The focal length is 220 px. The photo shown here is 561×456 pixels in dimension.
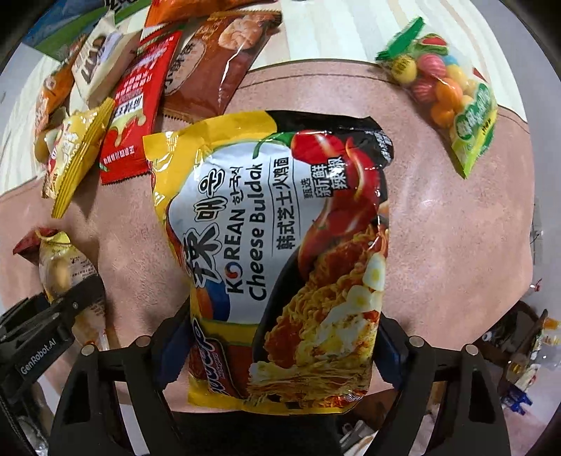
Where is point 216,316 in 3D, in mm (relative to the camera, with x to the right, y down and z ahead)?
(-24, 31, 78)

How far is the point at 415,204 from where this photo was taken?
11.7cm

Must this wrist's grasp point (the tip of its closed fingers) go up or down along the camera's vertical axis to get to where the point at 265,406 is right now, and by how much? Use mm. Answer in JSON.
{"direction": "down", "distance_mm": 49}

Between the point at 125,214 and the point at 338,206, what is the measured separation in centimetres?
14.1

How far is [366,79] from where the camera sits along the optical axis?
110 mm

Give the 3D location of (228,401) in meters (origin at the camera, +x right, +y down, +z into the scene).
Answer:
(-0.026, 0.086, 0.087)

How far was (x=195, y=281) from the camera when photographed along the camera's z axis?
7.9 centimetres

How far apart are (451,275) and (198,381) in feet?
0.59

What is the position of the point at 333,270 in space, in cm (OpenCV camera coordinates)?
(1.9, 1.1, 7.2)

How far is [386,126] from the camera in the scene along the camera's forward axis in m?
0.11

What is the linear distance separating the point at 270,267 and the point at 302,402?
7.2cm

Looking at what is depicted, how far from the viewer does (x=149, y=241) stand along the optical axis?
0.13 metres

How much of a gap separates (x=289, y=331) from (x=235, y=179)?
0.06m

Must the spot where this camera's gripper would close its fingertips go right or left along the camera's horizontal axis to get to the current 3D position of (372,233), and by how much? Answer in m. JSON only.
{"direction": "right", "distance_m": 0.030}

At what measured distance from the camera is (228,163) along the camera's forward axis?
3.09 inches

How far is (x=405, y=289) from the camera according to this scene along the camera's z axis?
0.401ft

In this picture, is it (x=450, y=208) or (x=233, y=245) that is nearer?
(x=233, y=245)

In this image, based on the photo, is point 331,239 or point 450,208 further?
point 450,208

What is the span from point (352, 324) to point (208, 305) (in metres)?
0.06

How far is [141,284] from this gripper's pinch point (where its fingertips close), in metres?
0.10

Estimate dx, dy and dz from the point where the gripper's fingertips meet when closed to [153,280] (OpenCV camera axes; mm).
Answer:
(-87, -7, 0)

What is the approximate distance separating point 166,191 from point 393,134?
132 millimetres

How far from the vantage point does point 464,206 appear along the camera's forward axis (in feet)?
0.38

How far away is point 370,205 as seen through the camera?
6.8 centimetres
